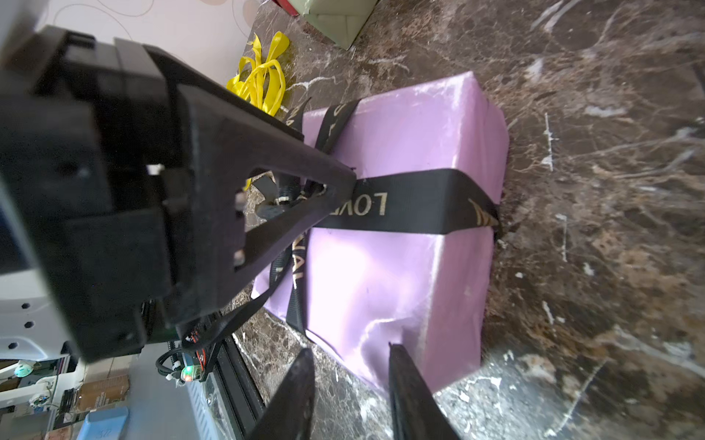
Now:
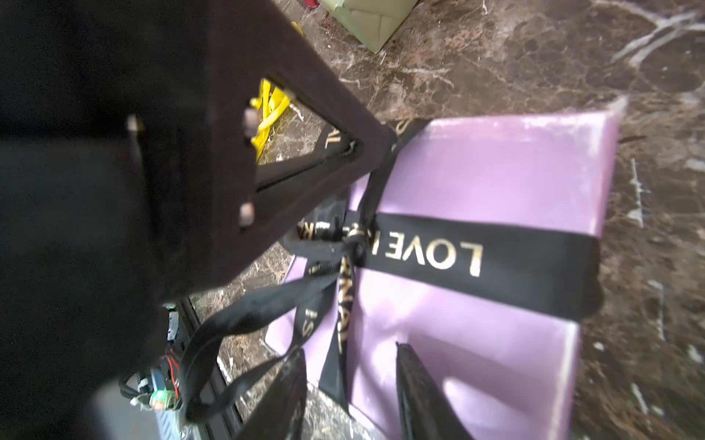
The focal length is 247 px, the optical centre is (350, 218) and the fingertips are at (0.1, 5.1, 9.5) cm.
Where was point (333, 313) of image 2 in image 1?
[291, 263]
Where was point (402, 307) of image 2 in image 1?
[340, 250]
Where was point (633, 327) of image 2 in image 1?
[544, 255]
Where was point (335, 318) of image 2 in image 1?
[292, 265]
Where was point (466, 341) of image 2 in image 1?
[377, 264]
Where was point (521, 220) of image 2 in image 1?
[411, 167]
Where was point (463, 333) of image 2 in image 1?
[376, 259]
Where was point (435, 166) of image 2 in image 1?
[360, 136]
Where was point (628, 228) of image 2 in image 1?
[541, 173]
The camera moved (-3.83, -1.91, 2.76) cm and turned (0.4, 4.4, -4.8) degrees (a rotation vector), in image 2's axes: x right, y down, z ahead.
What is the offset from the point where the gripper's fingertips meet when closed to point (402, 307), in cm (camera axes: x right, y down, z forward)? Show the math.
Same point in image 1: (340, 250)
Lens distortion: small
Corrected for the turn = (340, 250) rotated by (-0.4, -4.4, 4.8) degrees = (318, 250)
Parallax in x = 318 - 402 = -84 px
Pixels from centre = 318 - 350 = -32 px
Depth = (focal length · move right - pixels from centre · move ahead) / parallax = (247 · (-3.83) - (-32) · 2.76) / (-84) = (-946.01 - (-88.32)) / (-84) = -857.69 / (-84) = 10.2 cm
Right of the camera ≈ 2.2 cm
Down from the camera ≈ 3.4 cm
From the fingertips = (right, down, depth) - fingertips = (2.2, 3.4, 10.2) - (0.1, 5.1, 9.5) = (2.1, -1.7, 0.7) cm
Between the fingers? maybe
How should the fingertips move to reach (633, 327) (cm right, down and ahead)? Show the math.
Same point in image 1: (544, 255)
Lens distortion: small
Corrected for the turn = (544, 255) rotated by (-0.4, -4.4, 4.8) degrees = (512, 269)
Parallax in x = 512 - 633 = -121 px
Pixels from centre = 512 - 350 = 162 px
Depth = (focal length · move right - pixels from centre · move ahead) / parallax = (247 · (-3.83) - 162 · 2.76) / (-121) = (-946.01 - 447.12) / (-121) = -1393.13 / (-121) = 11.5 cm
Right of the camera ≈ 13.2 cm
Down from the camera ≈ 4.8 cm
From the fingertips = (right, down, depth) - fingertips = (13.2, 4.8, 11.5) - (0.1, 5.1, 9.5) = (13.1, -0.3, 2.0) cm
Between the fingers? no
